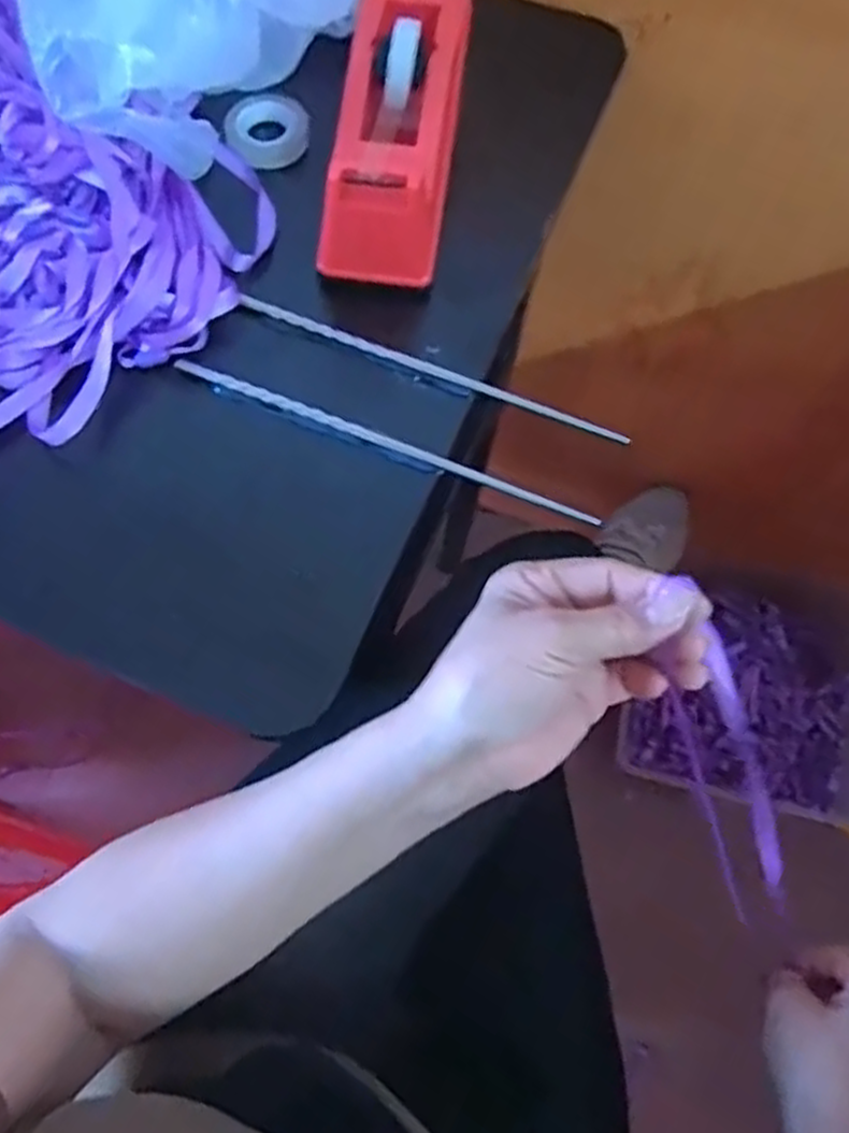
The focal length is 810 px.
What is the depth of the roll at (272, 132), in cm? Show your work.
Edges: (223, 129), (310, 129)
Physical span ≈ 5.2 cm
Span in pixels = 310 − 223 = 87 px
Distance = focal length × physical span ÷ span in pixels = 810 × 5.2 ÷ 87 = 48.4 cm
